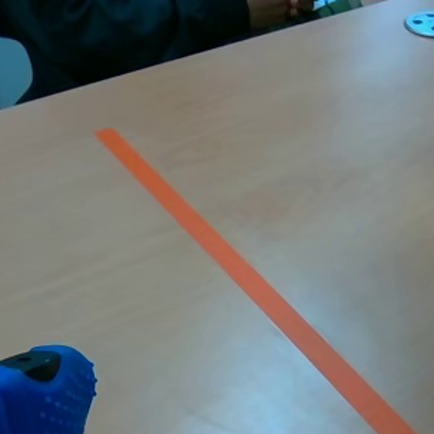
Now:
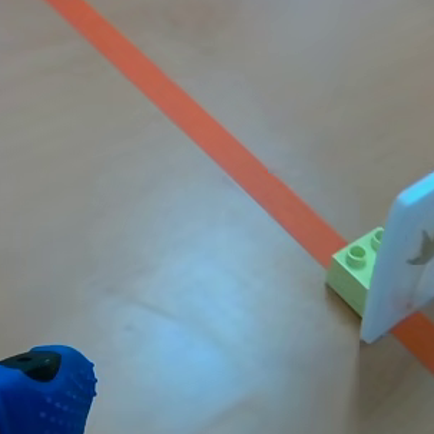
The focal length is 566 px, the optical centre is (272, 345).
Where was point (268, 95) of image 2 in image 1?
[314, 267]
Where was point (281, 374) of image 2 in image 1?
out of view
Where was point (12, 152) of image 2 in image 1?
[128, 309]
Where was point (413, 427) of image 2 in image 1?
out of view
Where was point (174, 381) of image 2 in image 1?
out of view
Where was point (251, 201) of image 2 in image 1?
[296, 348]
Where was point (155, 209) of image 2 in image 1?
[225, 352]
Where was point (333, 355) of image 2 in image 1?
out of view
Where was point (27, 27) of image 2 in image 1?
[145, 219]
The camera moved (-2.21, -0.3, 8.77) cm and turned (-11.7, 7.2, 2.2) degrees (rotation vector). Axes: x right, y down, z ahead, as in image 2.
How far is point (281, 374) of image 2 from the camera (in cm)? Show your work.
Match in image 1: out of view, so can't triangulate
Estimated depth ≈ 23.5 cm
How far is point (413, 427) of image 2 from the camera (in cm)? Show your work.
Match in image 1: out of view, so can't triangulate
Estimated depth ≈ 23.1 cm
